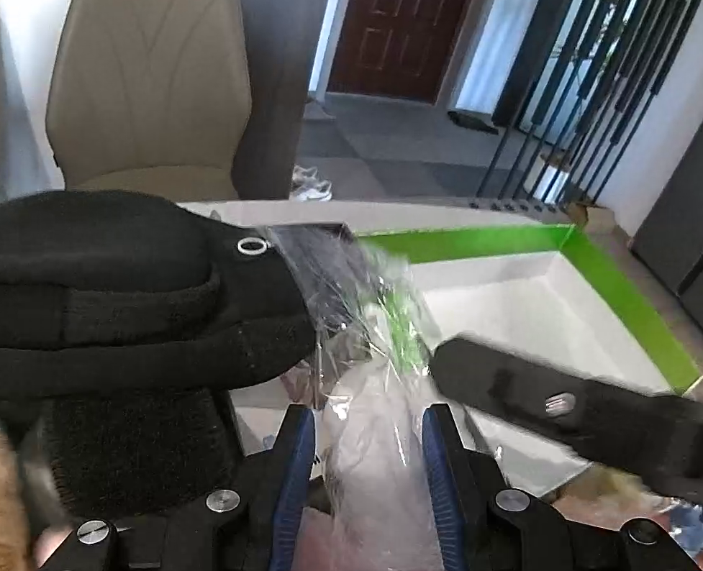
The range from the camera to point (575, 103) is 73.8 inches.
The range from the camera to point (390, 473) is 5.0 inches.
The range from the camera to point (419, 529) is 4.8 inches.
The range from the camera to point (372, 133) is 96.6 inches.
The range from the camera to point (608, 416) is 2.9 inches.
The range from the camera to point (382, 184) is 80.2 inches.
